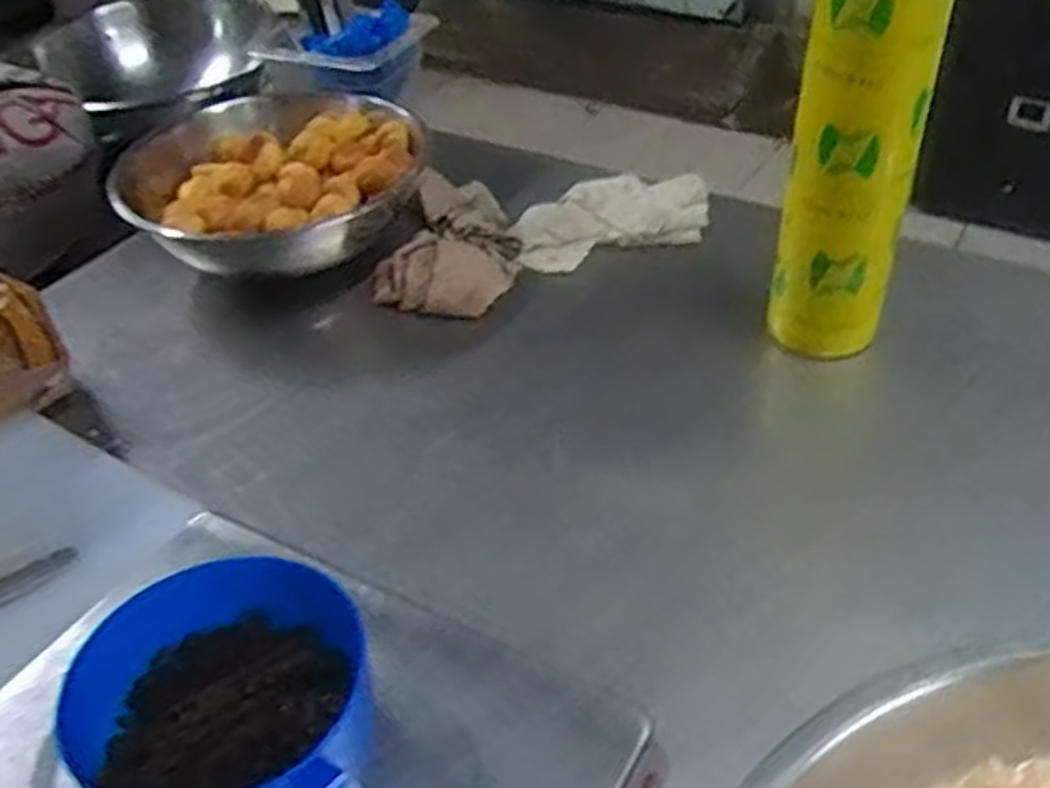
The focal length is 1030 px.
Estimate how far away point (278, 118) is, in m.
0.956
